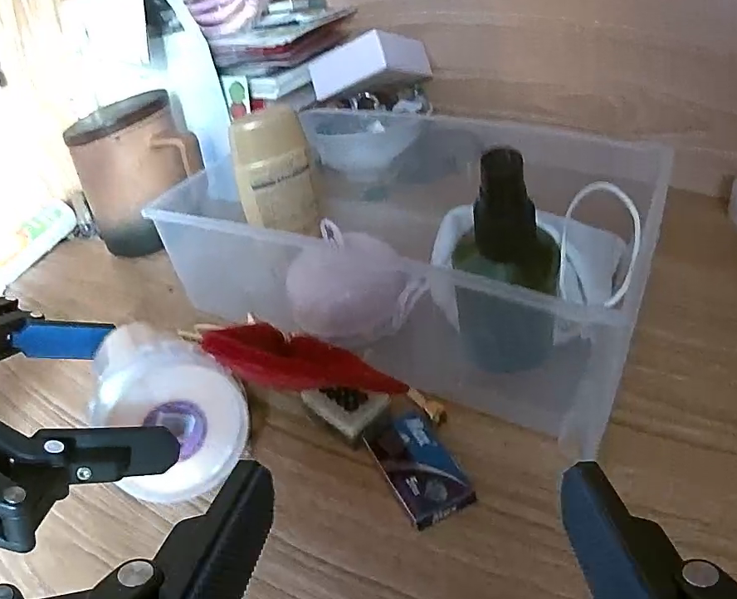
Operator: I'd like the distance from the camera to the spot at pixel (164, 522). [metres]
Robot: approximately 0.198 m
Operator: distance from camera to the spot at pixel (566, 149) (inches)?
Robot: approximately 10.9 in
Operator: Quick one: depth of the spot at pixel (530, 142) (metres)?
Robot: approximately 0.288 m
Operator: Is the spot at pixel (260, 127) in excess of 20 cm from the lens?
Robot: yep
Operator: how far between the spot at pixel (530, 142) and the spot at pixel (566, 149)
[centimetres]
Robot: approximately 2.2 cm
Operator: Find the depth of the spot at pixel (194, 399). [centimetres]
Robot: approximately 19.0 cm
